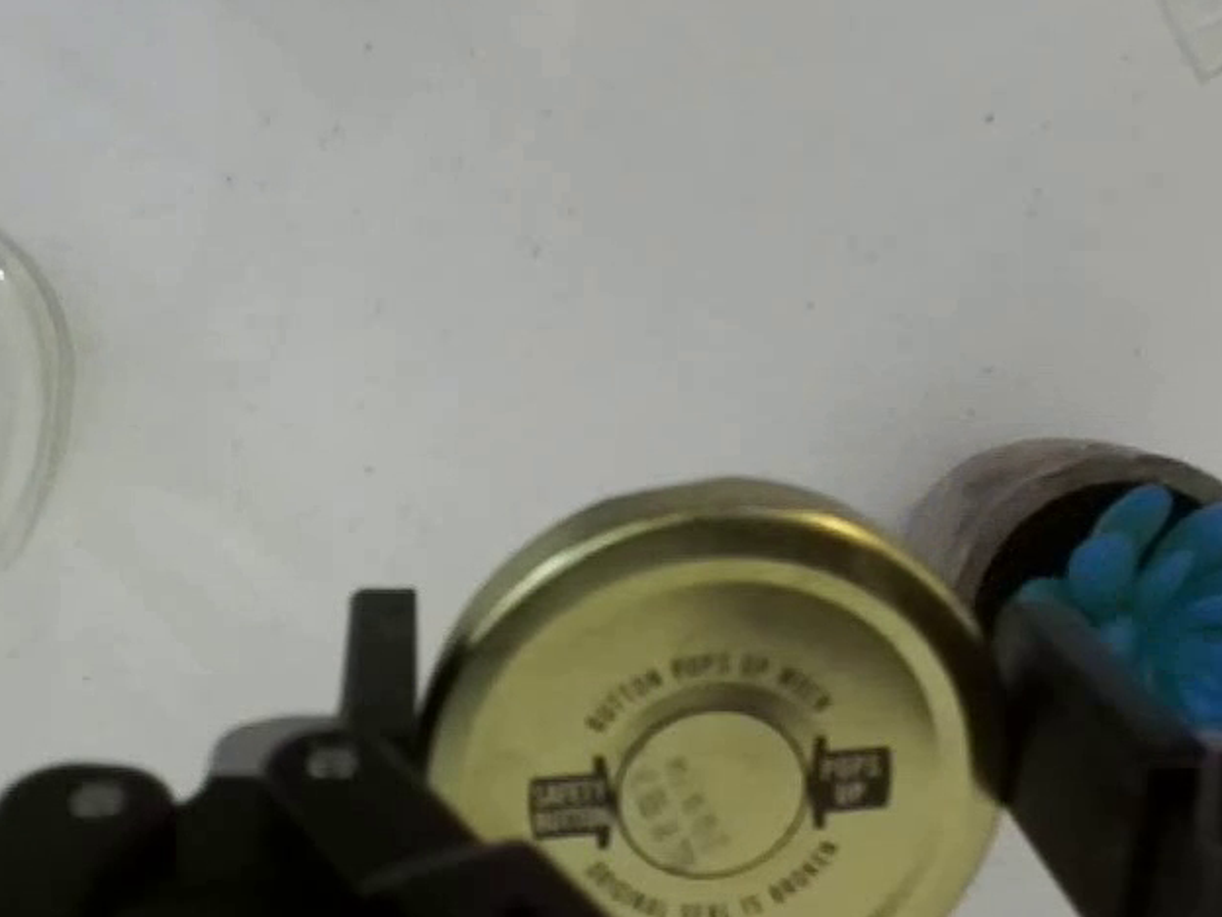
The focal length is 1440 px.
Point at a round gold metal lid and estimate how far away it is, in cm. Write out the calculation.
Position in the image: (705, 704)
Edge pixels: (511, 562), (965, 887)
Apparent size = sqrt((965 - 511)^2 + (887 - 562)^2) = 558 px
Actual size: about 6.6 cm
Depth = focal length * actual size / apparent size = 1440 * 6.6 / 558 = 17.0 cm
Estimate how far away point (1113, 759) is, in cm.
13.4
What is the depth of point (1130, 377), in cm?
31.2
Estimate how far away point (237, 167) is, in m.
0.299
